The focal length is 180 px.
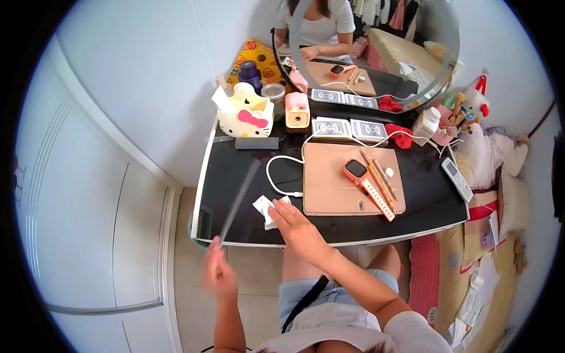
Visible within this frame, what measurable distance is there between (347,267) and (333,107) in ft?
1.323

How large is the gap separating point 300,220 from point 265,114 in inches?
9.05

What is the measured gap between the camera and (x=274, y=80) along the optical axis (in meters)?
0.442

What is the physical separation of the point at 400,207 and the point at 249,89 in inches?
16.94

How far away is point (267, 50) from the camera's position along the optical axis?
34.8 centimetres

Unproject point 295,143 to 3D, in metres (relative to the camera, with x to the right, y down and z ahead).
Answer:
(0.011, -0.088, 0.477)

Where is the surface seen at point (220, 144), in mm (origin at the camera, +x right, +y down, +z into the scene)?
(-187, -84, 453)

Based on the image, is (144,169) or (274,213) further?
(144,169)

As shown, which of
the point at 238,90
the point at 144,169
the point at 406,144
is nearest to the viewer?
the point at 238,90

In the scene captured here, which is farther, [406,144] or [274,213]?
[406,144]

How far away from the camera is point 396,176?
38.9 cm

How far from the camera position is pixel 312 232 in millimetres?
319

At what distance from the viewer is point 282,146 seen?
558mm

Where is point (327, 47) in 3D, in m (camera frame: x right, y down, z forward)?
(0.154, -0.536, 0.600)

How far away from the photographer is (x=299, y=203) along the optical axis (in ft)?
1.240

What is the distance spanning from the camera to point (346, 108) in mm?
470

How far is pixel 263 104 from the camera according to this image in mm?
389

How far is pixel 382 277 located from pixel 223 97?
711 mm

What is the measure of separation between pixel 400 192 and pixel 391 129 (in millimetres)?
188

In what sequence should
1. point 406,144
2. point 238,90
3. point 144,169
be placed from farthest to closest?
point 144,169
point 406,144
point 238,90

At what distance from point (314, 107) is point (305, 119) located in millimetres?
99

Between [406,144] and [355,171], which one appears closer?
[355,171]

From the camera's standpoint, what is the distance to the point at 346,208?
1.193 feet
